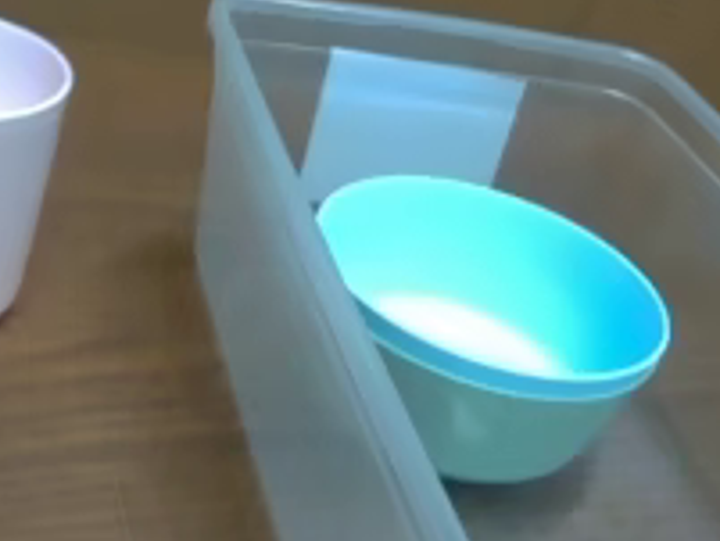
the spot at 277,69 camera range (m): 0.423
the spot at 37,8 distance to camera (m): 0.600
the spot at 718,16–the spot at 277,69 distance (m): 0.377
depth to the spot at 145,374 (m): 0.385
depth at the spot at 718,16 (m): 0.704
distance between the spot at 37,8 and the spot at 145,374 (m): 0.285
the spot at 685,291 ↔ the spot at 664,288 distance (m): 0.012
